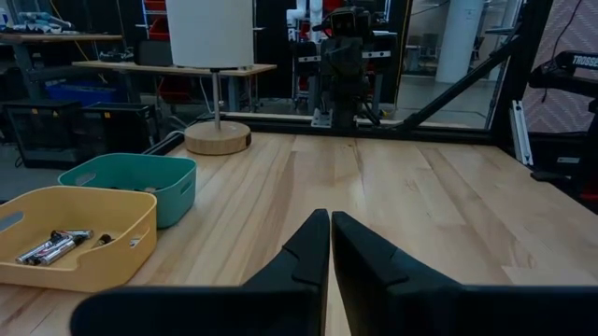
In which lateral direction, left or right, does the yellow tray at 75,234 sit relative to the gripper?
Left, I think.
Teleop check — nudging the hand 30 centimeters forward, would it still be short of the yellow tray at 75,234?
no
